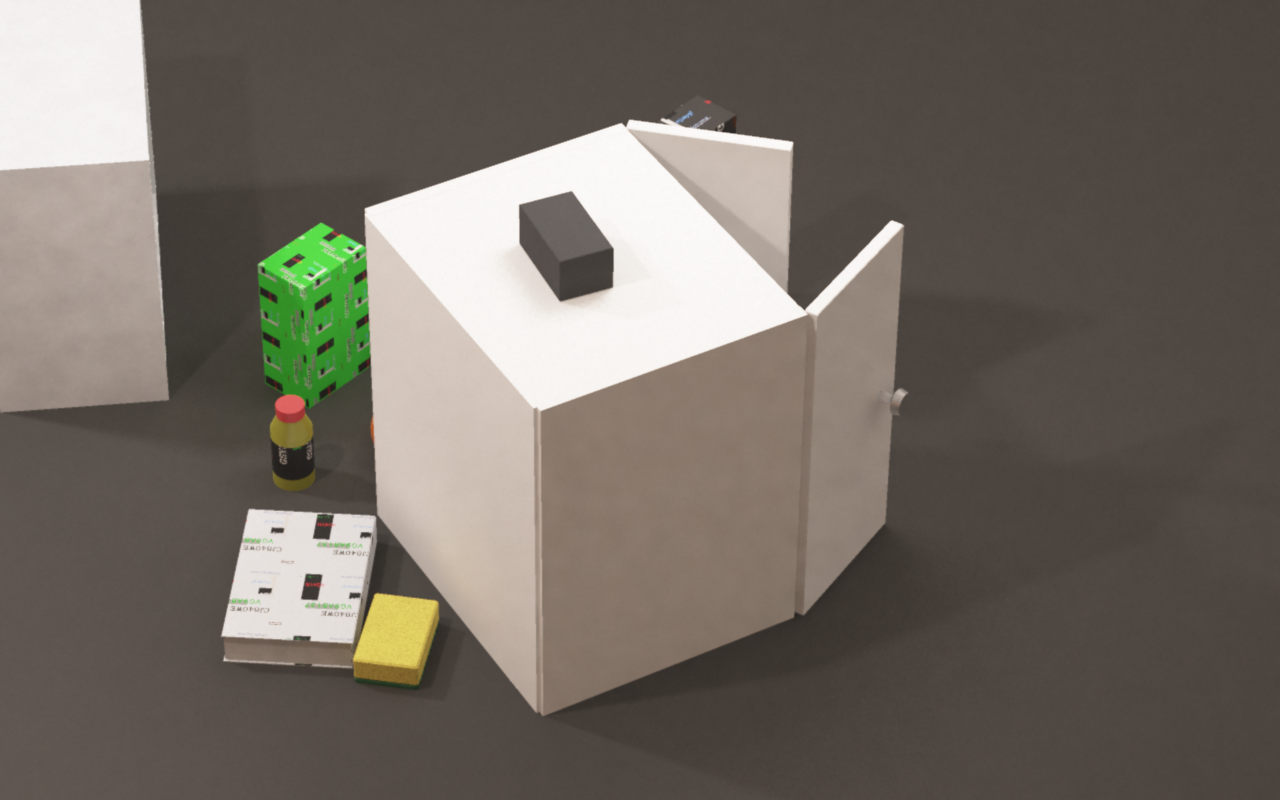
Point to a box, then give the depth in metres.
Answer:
[566, 246], 3.919 metres

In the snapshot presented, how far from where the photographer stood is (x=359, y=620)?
4.132 metres

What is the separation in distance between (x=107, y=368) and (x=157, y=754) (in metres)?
0.544

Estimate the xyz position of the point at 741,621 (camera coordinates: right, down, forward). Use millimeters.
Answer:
(102, 222, 4131)

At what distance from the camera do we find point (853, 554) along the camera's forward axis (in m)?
4.231

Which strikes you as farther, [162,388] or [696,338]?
[162,388]

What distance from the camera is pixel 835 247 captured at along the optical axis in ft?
15.236

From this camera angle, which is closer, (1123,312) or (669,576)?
(669,576)

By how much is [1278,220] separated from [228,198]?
1198 mm

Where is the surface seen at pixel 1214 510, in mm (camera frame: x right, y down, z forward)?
(601, 116, 4302)

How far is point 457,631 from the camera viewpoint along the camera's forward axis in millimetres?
4150

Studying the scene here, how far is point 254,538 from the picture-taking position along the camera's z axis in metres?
4.203

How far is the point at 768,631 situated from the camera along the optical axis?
415.4 cm

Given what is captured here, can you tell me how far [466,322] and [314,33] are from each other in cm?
114.0

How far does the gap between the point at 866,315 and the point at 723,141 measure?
24.8cm

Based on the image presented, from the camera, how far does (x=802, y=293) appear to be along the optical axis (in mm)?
4579

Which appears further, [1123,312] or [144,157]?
[1123,312]

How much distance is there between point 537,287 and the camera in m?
3.949
